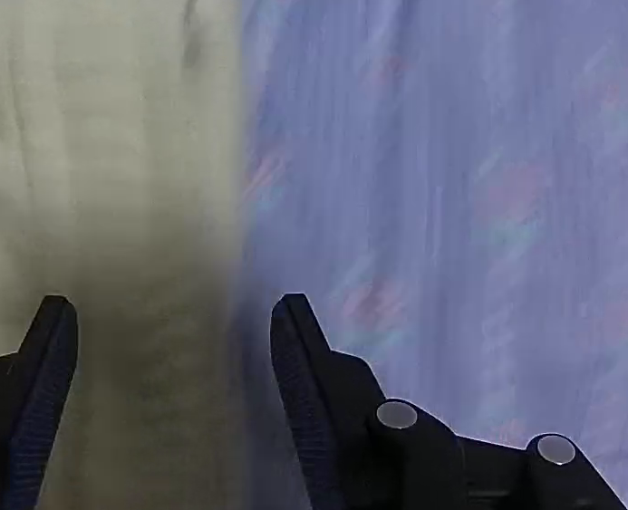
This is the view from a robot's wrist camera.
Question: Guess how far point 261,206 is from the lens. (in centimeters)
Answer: 17.4 centimeters

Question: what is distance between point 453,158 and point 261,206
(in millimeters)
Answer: 66 millimeters

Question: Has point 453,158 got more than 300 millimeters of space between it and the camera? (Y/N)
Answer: N

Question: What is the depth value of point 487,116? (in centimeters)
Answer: 18.3 centimeters

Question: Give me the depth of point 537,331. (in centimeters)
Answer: 17.2 centimeters

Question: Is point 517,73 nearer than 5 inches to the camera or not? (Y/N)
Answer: N

